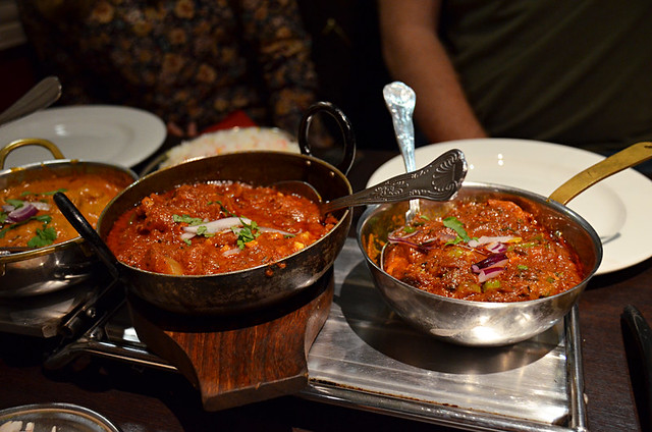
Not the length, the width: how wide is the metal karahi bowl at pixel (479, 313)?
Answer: 14.1 centimetres
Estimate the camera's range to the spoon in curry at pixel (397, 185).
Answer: 46.2 centimetres
